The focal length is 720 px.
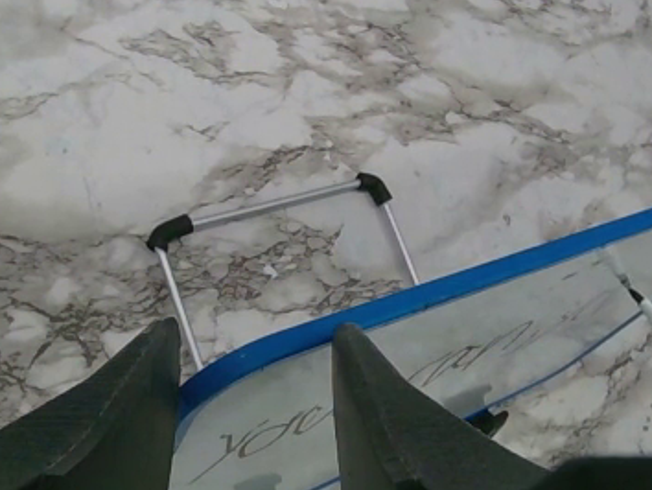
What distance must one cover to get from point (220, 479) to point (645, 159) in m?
0.490

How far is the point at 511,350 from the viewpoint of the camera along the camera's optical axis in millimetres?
283

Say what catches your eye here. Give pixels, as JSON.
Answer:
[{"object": "blue-framed whiteboard", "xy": [523, 323]}]

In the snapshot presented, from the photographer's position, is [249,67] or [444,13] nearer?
[249,67]

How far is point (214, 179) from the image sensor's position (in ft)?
1.309

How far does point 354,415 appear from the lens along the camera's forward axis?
104 millimetres

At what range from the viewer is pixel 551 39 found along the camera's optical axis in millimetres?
583

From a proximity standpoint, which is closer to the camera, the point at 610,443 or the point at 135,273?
the point at 135,273

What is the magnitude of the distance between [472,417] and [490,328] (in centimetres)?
19.4

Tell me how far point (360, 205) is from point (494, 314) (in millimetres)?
234

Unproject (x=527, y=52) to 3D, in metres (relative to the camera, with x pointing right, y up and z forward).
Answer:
(0.155, 0.148, 0.563)

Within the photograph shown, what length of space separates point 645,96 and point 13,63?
50.1cm

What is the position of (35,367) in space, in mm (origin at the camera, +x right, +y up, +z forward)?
(-133, -56, 324)

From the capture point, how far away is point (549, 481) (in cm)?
3.7

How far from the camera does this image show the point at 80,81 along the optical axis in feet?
1.241

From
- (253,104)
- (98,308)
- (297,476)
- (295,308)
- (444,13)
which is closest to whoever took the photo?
(297,476)

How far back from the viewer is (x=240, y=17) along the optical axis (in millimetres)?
442

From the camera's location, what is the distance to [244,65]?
1.417ft
